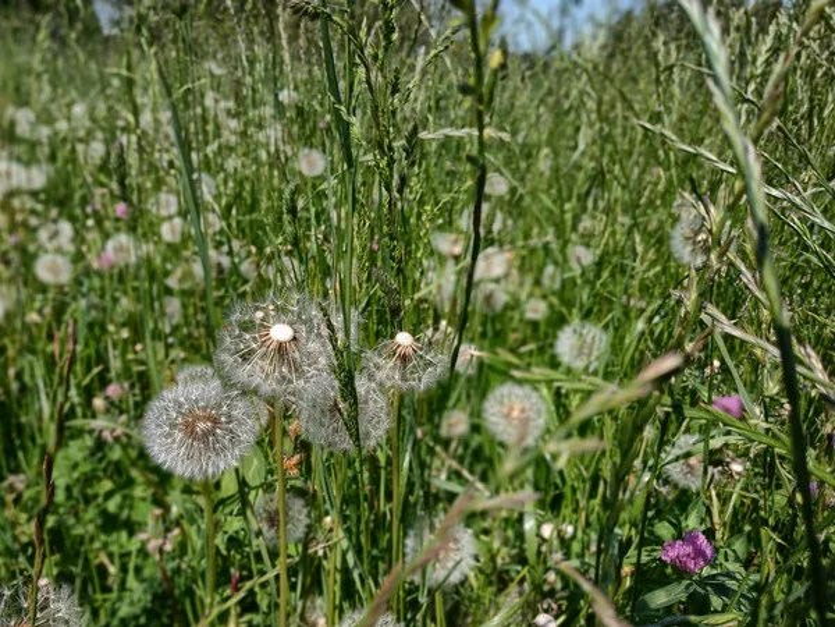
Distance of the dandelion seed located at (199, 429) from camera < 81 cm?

yes

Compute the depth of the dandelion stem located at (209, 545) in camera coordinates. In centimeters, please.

46.2 cm

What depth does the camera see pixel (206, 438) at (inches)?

17.8 in

